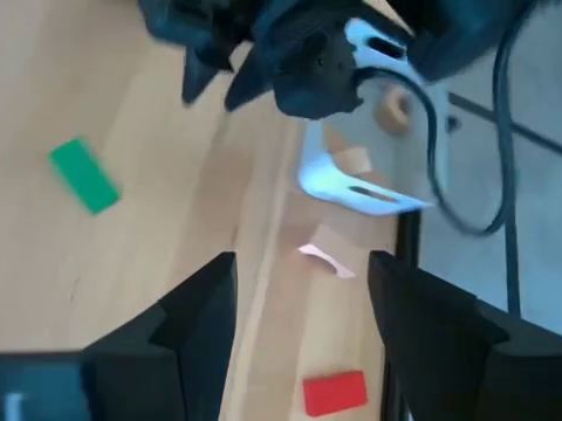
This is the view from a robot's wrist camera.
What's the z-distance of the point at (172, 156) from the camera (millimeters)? roughly 380 mm
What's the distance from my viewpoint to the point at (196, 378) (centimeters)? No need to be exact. roughly 7 cm
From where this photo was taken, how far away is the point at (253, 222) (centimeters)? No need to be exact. roughly 39 cm
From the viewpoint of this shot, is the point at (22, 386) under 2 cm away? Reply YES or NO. NO
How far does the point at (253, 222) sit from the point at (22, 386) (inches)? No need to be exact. roughly 14 in
